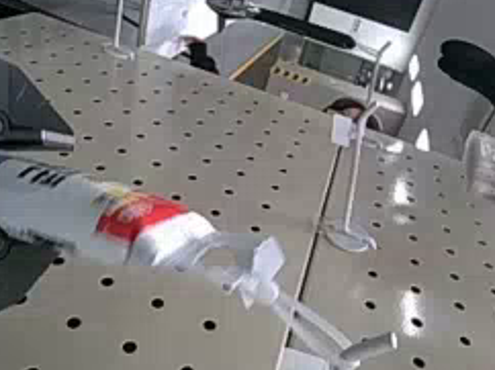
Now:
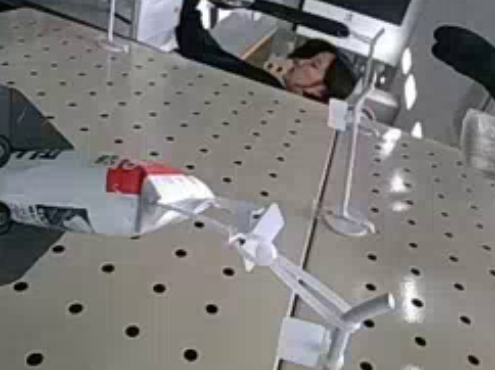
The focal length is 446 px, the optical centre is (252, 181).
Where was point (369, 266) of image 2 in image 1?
[369, 283]
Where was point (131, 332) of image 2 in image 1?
[128, 348]
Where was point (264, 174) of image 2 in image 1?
[267, 186]
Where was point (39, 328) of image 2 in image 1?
[37, 343]
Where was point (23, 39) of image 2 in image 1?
[30, 45]
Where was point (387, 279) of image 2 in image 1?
[387, 296]
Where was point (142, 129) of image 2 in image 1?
[145, 138]
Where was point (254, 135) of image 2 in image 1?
[257, 146]
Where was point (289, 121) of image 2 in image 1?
[293, 132]
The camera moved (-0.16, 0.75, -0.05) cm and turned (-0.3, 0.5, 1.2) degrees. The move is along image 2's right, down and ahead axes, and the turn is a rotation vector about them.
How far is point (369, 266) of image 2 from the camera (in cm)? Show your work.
Match in image 1: (369, 283)
Lens distortion: small
With the camera's turn undone = (369, 283) rotated by (0.3, -0.5, -1.2) degrees = (367, 278)
Disparity in y = 278 − 266 = 12 px
Pixels from centre = 278 − 181 = 97 px
Depth = (focal length × move down − pixels from centre × move ahead) / disparity = (446 × 0.75 − 97 × (-0.05)) / 12 = (334.5 − (-4.85)) / 12 = 339.35 / 12 = 28.3 cm
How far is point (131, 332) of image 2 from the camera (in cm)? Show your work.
Match in image 1: (128, 348)
Lens distortion: small
With the camera's turn undone = (128, 348) rotated by (0.3, -0.5, -1.2) degrees = (128, 348)
Disparity in y = 348 − 332 = 16 px
Pixels from centre = 348 − 181 = 167 px
Depth = (focal length × move down − pixels from centre × move ahead) / disparity = (446 × 0.75 − 167 × (-0.05)) / 16 = (334.5 − (-8.35)) / 16 = 342.85 / 16 = 21.4 cm
